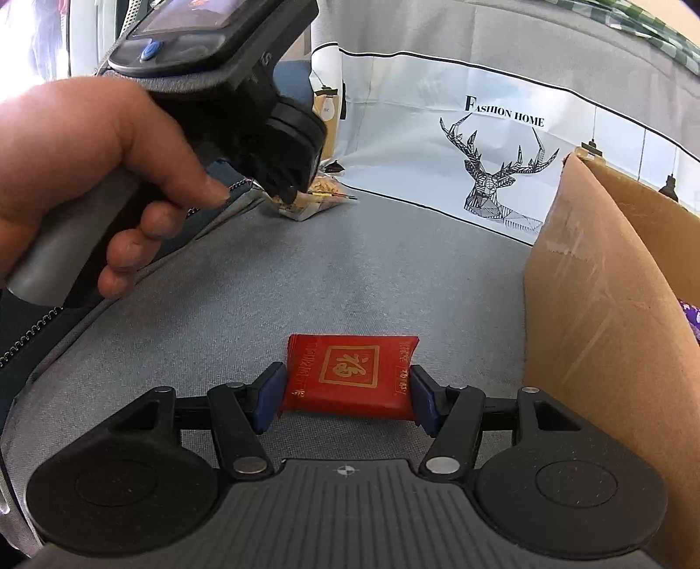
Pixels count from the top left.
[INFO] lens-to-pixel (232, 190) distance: 31.7 centimetres
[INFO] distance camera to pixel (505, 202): 42.2 centimetres
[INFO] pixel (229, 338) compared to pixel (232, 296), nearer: pixel (229, 338)
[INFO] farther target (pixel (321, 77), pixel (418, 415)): pixel (321, 77)
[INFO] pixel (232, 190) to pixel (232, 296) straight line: 15.1 centimetres
